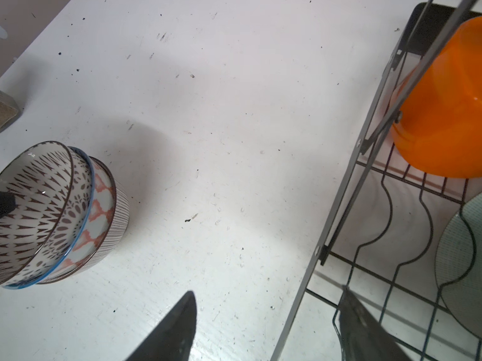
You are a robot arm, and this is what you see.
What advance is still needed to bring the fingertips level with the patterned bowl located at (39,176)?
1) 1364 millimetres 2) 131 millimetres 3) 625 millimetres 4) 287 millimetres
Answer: 2
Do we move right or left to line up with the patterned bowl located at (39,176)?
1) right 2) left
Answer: 2
